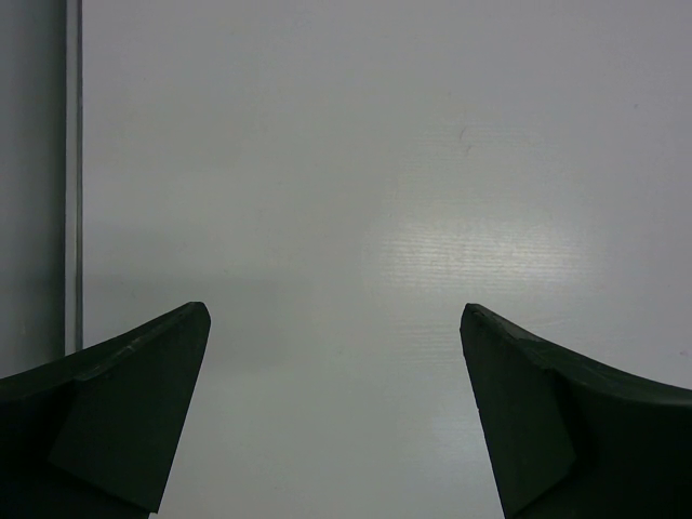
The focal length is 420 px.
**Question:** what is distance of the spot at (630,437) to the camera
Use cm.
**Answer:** 6.1 cm

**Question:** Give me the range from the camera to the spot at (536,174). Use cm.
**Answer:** 40.4 cm

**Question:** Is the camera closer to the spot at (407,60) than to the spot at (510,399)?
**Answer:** no

